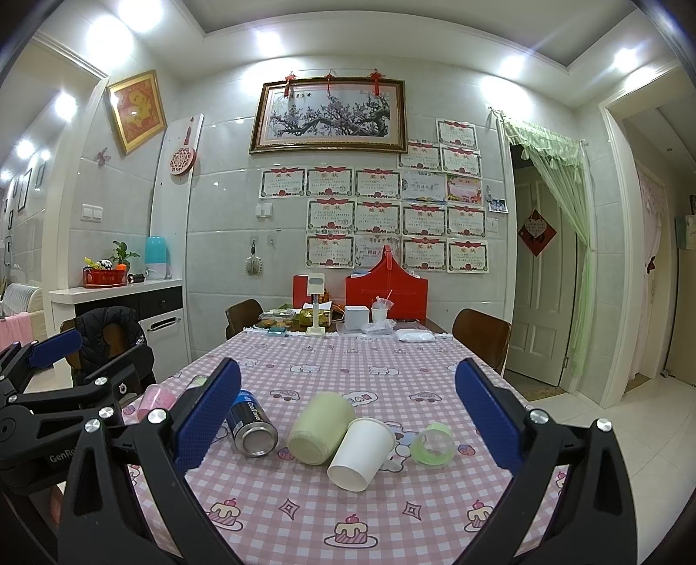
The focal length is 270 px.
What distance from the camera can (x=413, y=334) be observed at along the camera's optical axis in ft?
3.20

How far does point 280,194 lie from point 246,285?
592mm

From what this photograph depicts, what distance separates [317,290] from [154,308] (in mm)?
1031

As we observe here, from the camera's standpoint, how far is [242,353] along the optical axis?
2.525 feet

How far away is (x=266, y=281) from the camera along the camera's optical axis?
5.127 feet

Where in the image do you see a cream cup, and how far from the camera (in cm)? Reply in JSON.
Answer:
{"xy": [320, 428], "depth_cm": 32.2}

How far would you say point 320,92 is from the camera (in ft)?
4.73

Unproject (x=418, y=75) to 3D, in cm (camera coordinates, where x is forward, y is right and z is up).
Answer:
(142.3, 51.0, 148.3)

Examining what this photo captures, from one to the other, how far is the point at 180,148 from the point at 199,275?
3.039ft

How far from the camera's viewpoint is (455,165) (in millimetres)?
1468

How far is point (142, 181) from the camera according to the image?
1.38 meters

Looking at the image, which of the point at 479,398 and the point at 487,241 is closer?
the point at 479,398

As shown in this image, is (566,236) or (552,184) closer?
(552,184)

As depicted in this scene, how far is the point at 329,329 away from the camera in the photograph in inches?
44.50

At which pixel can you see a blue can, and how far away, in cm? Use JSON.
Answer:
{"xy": [252, 426], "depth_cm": 31.7}

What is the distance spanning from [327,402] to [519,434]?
1.160 feet

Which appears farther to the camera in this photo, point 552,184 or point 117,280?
point 552,184

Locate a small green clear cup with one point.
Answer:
(434, 443)

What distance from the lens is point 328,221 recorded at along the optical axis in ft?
5.00

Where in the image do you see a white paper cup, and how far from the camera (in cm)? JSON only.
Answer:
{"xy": [363, 452], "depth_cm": 28.4}

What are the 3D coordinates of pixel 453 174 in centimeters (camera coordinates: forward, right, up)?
(147.4, 66.2, 68.7)
